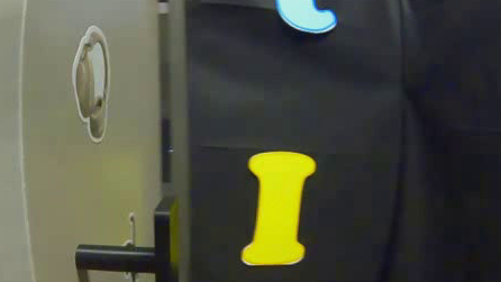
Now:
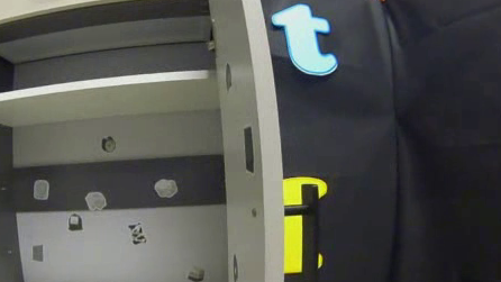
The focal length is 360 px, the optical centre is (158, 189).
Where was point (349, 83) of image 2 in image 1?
[350, 46]
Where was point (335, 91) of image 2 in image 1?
[333, 53]
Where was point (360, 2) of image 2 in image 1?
out of view
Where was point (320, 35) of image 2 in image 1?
out of view
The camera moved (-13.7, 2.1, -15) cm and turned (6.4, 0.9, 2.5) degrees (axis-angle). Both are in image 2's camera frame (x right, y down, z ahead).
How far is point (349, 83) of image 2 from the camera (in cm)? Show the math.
In image 1: (350, 46)
Lens distortion: too large to triangulate
Estimated depth ~ 106.4 cm
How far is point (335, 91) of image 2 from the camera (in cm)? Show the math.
In image 1: (333, 53)
Lens distortion: too large to triangulate
Estimated depth ~ 107.0 cm
